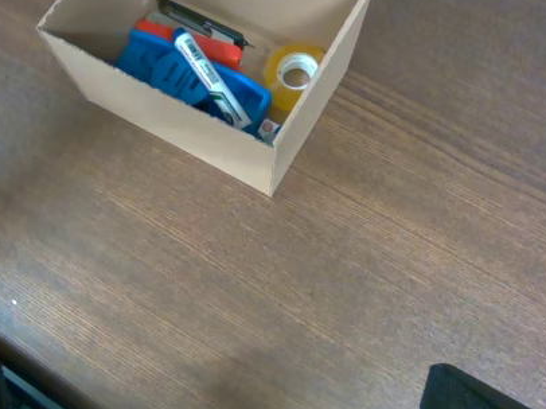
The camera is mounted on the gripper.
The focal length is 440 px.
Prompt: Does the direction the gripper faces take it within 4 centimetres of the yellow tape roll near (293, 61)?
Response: nope

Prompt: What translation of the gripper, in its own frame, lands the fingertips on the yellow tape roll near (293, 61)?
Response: right: 6.4 centimetres, up: 4.1 centimetres, forward: 32.6 centimetres

